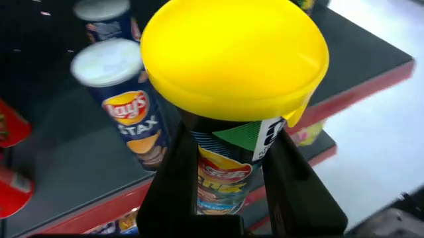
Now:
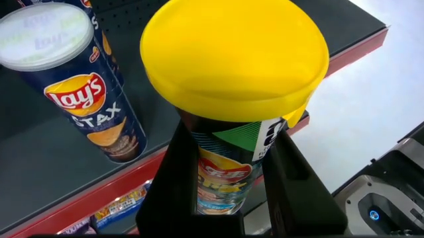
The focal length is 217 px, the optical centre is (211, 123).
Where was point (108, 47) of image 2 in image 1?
hidden
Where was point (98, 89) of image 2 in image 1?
[142, 104]
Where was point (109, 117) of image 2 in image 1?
[147, 127]
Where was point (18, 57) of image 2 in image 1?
[91, 77]
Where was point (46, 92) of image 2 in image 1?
[104, 103]
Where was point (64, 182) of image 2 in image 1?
[102, 184]
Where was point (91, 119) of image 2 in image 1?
[133, 128]
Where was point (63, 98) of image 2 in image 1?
[116, 109]
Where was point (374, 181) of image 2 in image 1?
[405, 216]
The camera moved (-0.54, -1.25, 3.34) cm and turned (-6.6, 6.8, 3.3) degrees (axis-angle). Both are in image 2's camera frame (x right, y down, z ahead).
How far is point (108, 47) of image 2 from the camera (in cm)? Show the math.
Same point in image 1: hidden, so can't triangulate
Depth ≈ 33.6 cm
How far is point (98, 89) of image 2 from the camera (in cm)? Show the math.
Same point in image 1: (142, 104)
Lens distortion: small
With the camera's turn undone = (142, 104) rotated by (6.6, -6.8, -3.3) degrees = (109, 82)
Disparity in x = 109 - 98 = 11 px
Pixels from centre = 109 - 211 = -102 px
Depth = (focal length * move right - pixels from centre * move ahead) / disparity = (217 * (-0.54) - (-102) * 3.34) / 11 = (-117.18 - (-340.68)) / 11 = 223.5 / 11 = 20.3 cm
